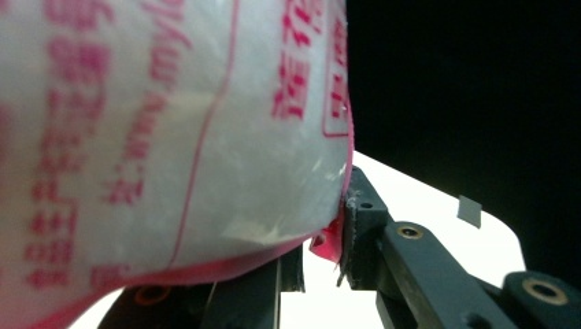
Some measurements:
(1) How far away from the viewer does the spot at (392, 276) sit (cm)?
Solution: I'd estimate 7 cm.
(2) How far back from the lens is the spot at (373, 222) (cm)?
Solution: It's about 8 cm away.
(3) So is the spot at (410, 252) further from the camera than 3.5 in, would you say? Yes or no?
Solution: no
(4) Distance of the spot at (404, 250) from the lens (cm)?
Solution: Maybe 7 cm.
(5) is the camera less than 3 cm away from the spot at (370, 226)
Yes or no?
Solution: no
